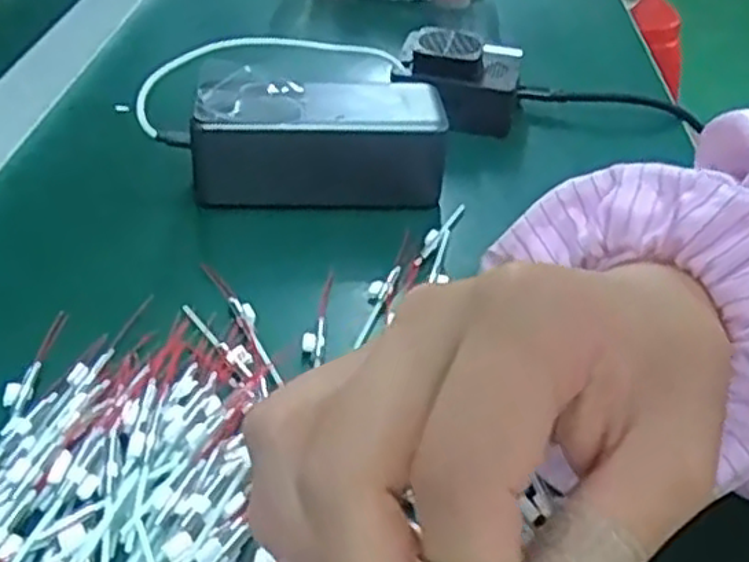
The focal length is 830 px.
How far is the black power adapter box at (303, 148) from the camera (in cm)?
44.6
